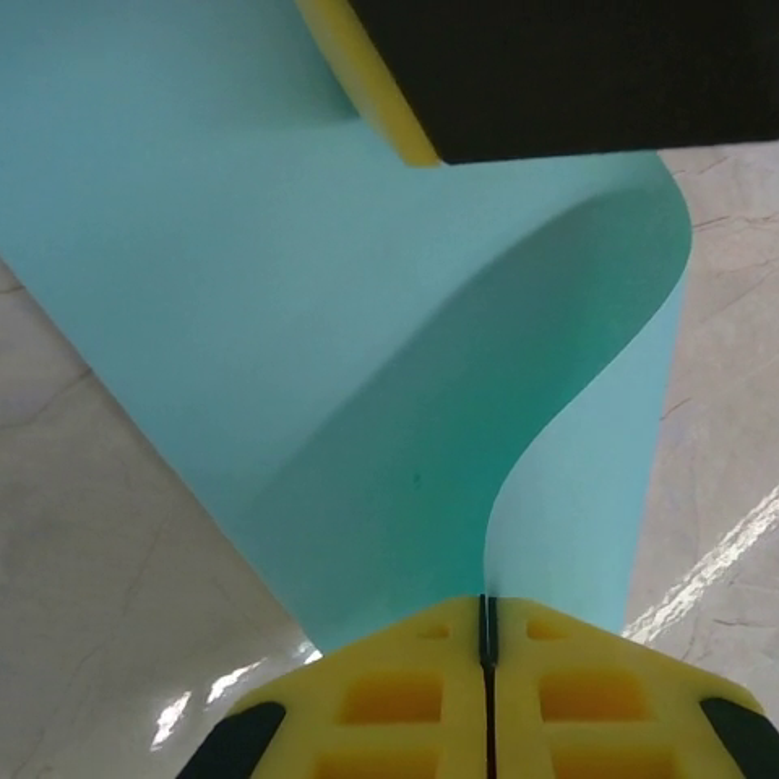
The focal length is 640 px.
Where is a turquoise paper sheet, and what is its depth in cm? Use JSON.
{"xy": [375, 352], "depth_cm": 10.5}
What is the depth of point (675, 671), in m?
0.068
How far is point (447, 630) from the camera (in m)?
0.079
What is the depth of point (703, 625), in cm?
14.4
